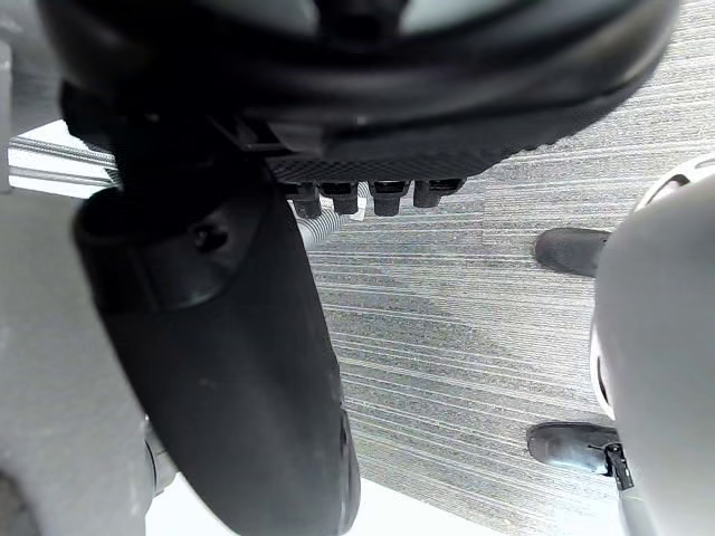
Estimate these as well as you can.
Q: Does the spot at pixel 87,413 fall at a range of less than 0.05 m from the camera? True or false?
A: false
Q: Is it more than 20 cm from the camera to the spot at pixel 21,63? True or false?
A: false
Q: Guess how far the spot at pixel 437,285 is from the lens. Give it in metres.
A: approximately 0.630 m
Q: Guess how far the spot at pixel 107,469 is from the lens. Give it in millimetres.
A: approximately 126 mm
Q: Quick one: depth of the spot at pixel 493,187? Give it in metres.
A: approximately 0.571 m
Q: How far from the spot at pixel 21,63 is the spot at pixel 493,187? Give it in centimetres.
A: approximately 57.5 cm
